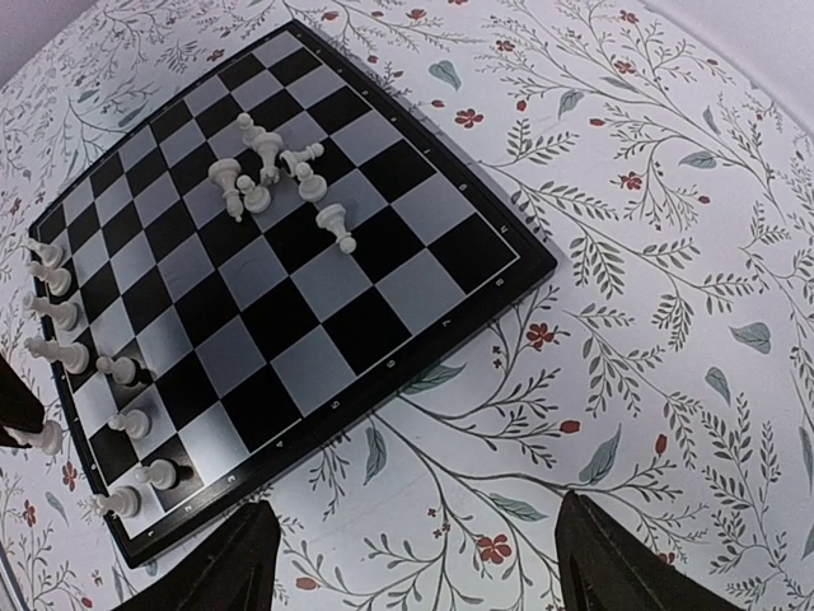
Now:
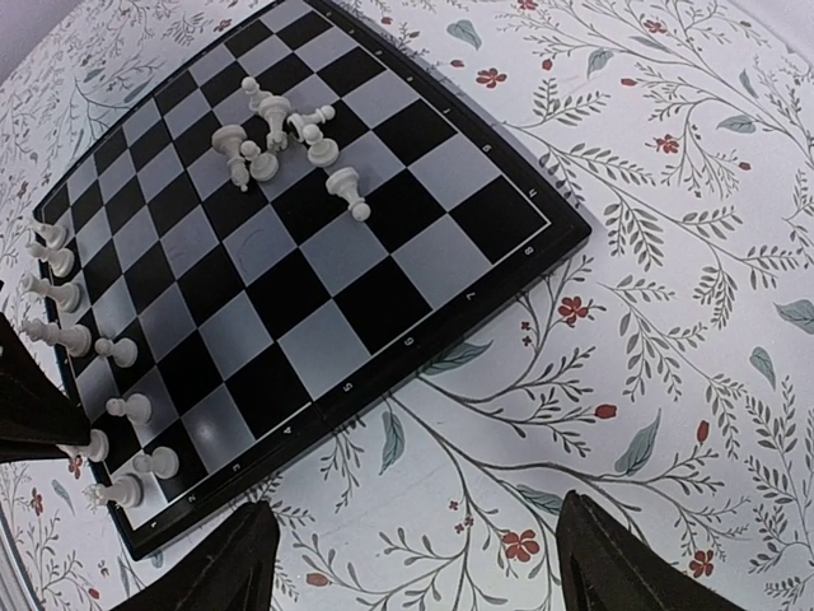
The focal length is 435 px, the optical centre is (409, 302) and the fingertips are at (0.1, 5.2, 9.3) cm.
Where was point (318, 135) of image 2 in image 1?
[309, 172]
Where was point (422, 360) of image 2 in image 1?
[403, 381]
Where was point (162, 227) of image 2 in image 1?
[159, 252]
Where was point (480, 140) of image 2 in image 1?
[457, 179]
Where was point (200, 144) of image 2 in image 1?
[195, 174]
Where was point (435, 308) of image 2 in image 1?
[414, 334]
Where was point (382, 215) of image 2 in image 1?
[366, 248]
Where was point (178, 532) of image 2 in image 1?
[173, 541]
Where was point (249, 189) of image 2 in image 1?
[244, 219]
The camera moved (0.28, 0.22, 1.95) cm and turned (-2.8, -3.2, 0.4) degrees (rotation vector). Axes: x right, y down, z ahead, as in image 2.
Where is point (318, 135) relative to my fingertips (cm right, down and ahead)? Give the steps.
Match in image 1: (309, 172)
Lens distortion: too large to triangulate
Depth ≈ 19.8 cm
Right of the camera ≈ -4.4 cm
Down from the camera ≈ -8.1 cm
From the fingertips = (right, down, depth) - fingertips = (-4.4, -8.1, 19.8) - (0.1, 5.2, 9.3) = (-4.5, -13.3, 10.5) cm
Is that point where the fingertips would close? no
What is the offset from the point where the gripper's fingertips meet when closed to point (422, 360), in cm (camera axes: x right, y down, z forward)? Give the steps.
Match in image 1: (403, 381)
Lens distortion: small
With the camera's turn undone = (403, 381) rotated by (2.8, 3.2, -0.4) degrees = (428, 359)
Shift in x = 428 - 422 = 6 px, too small to triangulate
Depth ≈ 17.5 cm
Right of the camera = (x - centre x) * depth / focal length = (422 - 409) * 17.5 / 435 = 0.5 cm
Down from the camera = (y - centre y) * depth / focal length = (360 - 302) * 17.5 / 435 = 2.3 cm
From the fingertips = (right, down, depth) - fingertips = (0.5, 2.3, 17.5) - (0.1, 5.2, 9.3) = (0.4, -2.9, 8.2) cm
Is that point where the fingertips would close? no
